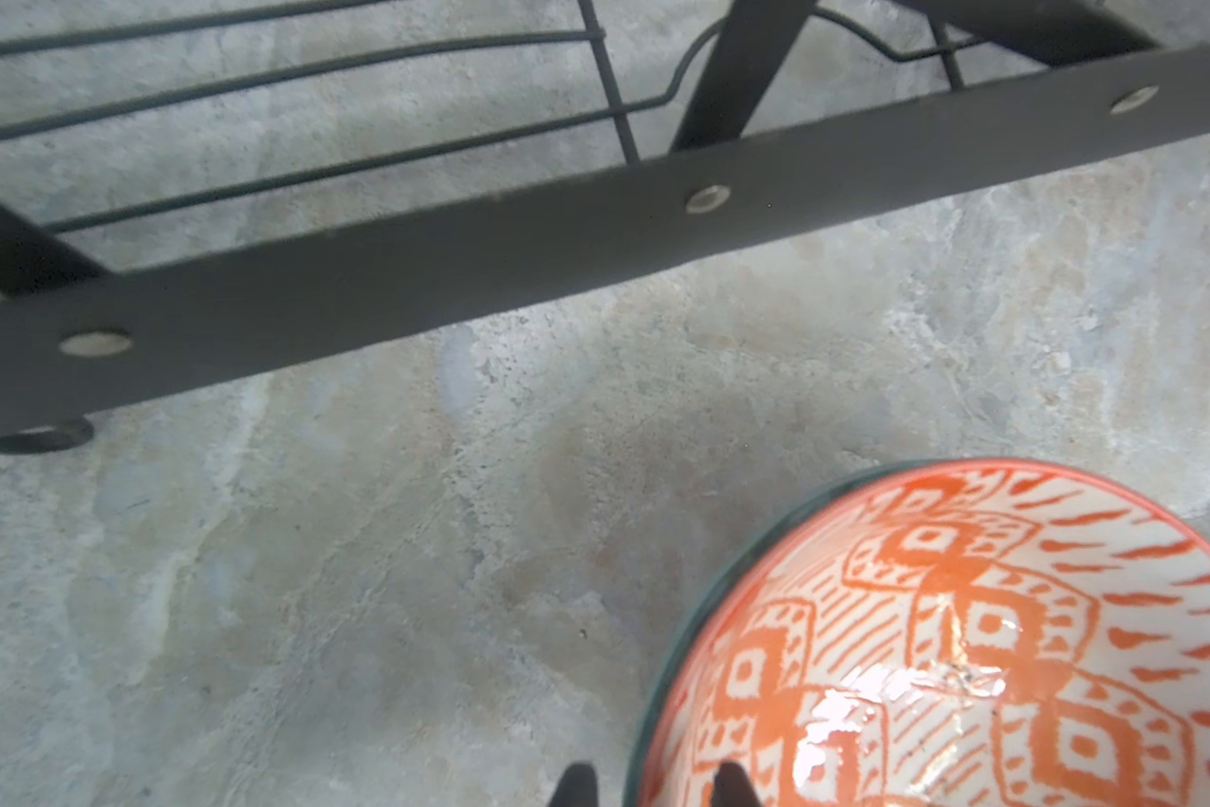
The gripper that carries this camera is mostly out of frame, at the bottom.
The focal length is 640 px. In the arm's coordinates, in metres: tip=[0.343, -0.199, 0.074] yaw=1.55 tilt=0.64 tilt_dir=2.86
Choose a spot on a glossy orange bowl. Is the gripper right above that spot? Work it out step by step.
Glossy orange bowl: pixel (1001, 691)
Where the gripper would land: (656, 787)
Error right in the image ≈ 0.086 m
Error up in the image ≈ 0.002 m
Image right, in the arm's axes = (cos(yaw), sin(yaw)) = (cos(1.55), sin(1.55)) = (0.021, 1.000)
Image up, in the arm's axes = (-sin(yaw), cos(yaw)) = (-1.000, 0.021)
Move = error right × image right + error up × image up = 0.086 × (0.021, 1.000) + 0.002 × (-1.000, 0.021) = (0.000, 0.086) m
Target = tip + move = (0.343, -0.199) + (0.000, 0.086) = (0.343, -0.113) m
Length of the move = √(0.000² + 0.086²) = 0.086 m
Lined up (within 0.02 m)? 0.086 ≥ 0.02, so no
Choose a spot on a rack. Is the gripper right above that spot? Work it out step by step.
Rack: pixel (83, 319)
Where the gripper would land: (656, 787)
Error right in the image ≈ -0.076 m
Error up in the image ≈ 0.061 m
Image right, in the arm's axes = (cos(yaw), sin(yaw)) = (cos(1.55), sin(1.55)) = (0.021, 1.000)
Image up, in the arm's axes = (-sin(yaw), cos(yaw)) = (-1.000, 0.021)
Move = error right × image right + error up × image up = -0.076 × (0.021, 1.000) + 0.061 × (-1.000, 0.021) = (-0.063, -0.075) m
Target = tip + move = (0.343, -0.199) + (-0.063, -0.075) = (0.280, -0.274) m
Length of the move = √((-0.063)² + (-0.075)²) = 0.098 m
Lined up (within 0.02 m)? 0.098 ≥ 0.02, so no
